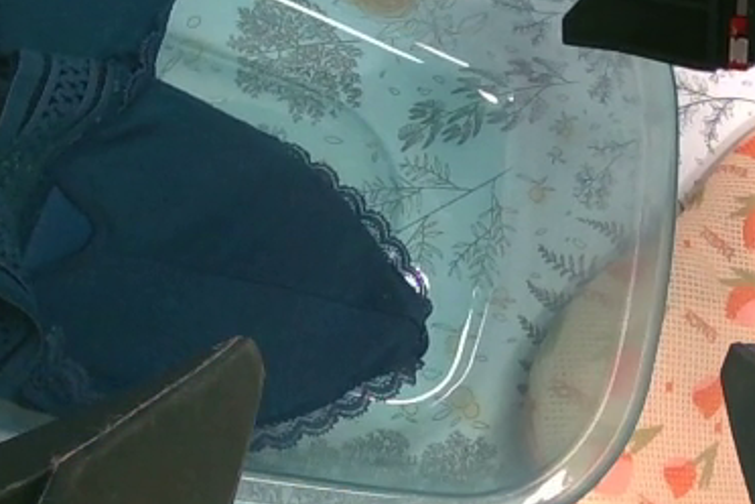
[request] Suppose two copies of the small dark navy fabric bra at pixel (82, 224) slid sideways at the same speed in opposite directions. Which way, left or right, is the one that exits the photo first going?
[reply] Left
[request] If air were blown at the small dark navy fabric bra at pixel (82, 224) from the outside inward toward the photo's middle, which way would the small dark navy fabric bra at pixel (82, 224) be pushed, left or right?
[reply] Right
